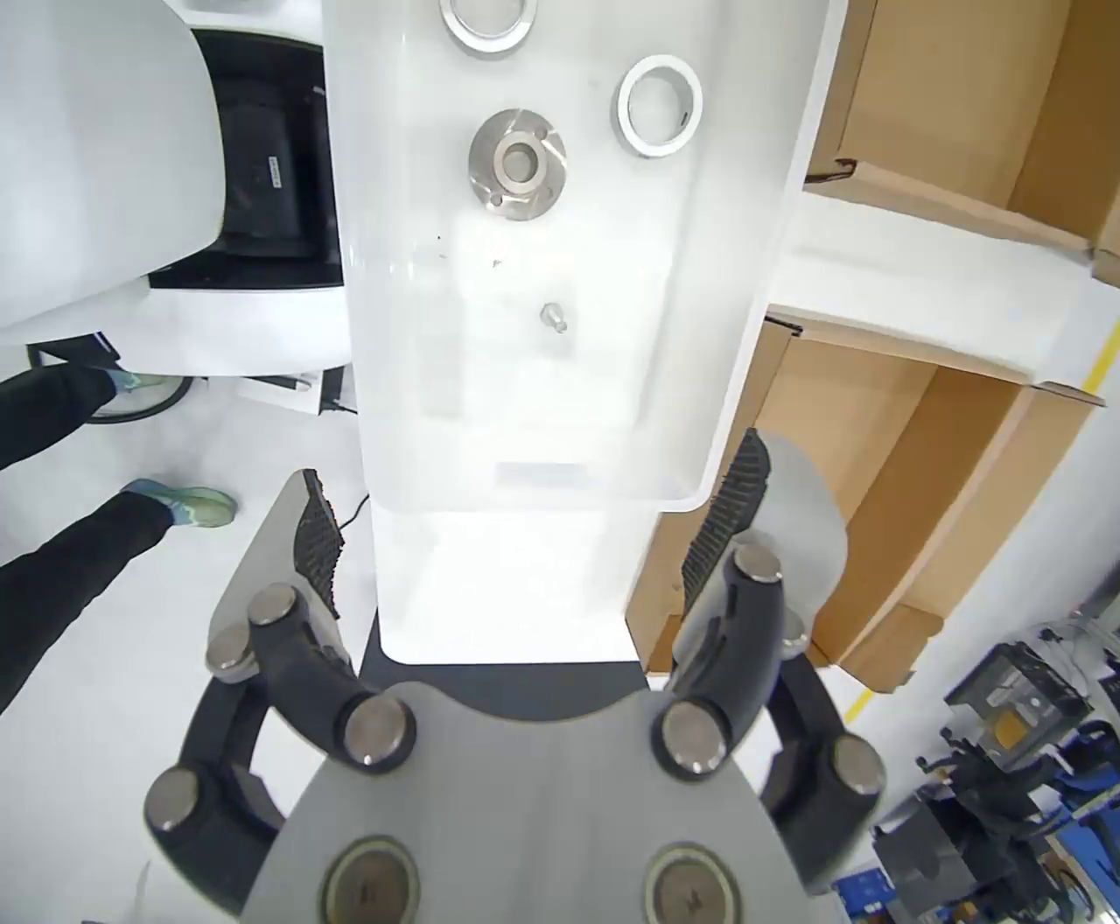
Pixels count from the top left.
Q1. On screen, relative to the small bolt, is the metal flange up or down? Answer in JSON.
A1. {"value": "up"}

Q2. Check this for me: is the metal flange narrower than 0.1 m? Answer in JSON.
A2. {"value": true}

